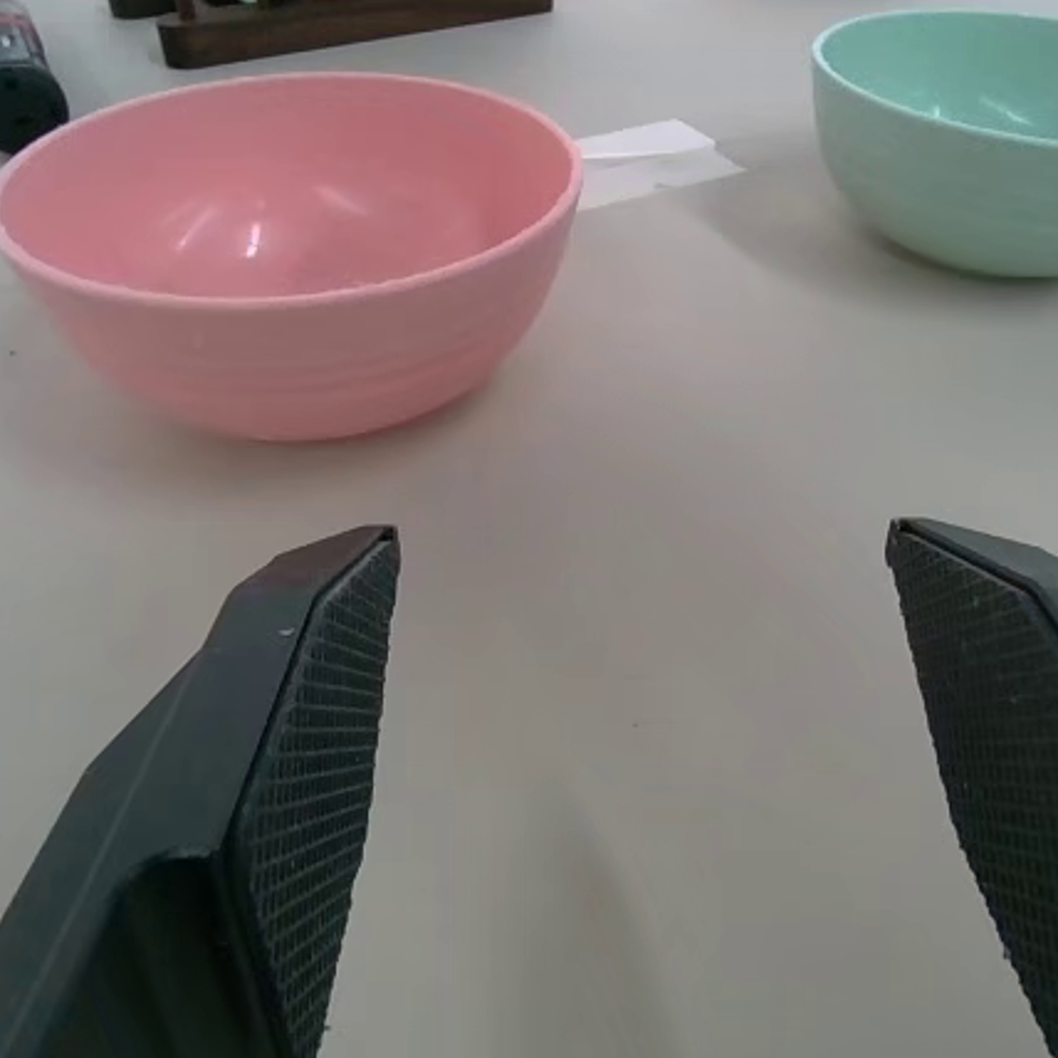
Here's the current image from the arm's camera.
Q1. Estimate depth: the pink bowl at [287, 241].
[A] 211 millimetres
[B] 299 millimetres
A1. B

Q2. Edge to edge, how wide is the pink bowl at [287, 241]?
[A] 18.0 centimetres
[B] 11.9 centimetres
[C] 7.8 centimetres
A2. B

